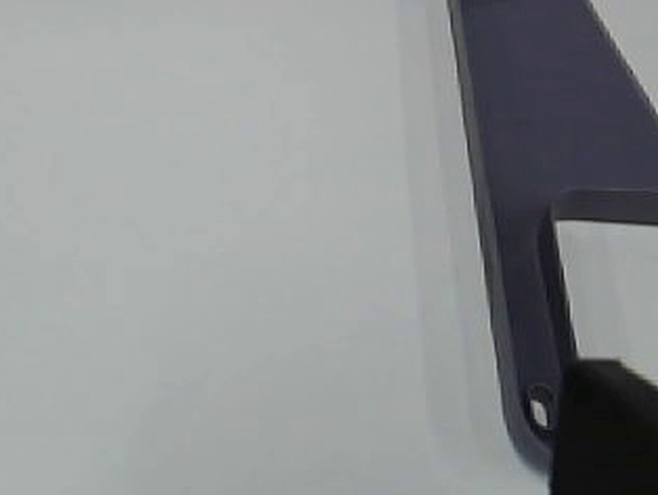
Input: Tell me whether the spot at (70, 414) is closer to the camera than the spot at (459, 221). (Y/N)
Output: Y.
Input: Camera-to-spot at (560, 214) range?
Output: From where the picture was taken, the spot at (560, 214) is about 516 mm away.
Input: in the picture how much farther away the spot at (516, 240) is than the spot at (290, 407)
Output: Behind the spot at (290, 407), at a greater camera distance, sits the spot at (516, 240), by 67 mm.
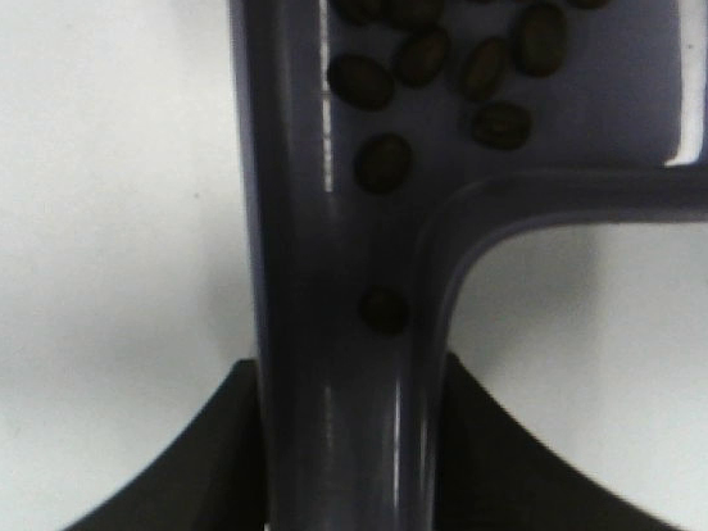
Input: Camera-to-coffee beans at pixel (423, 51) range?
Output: From where the picture was taken, the coffee beans at pixel (423, 51) are about 115 mm away.
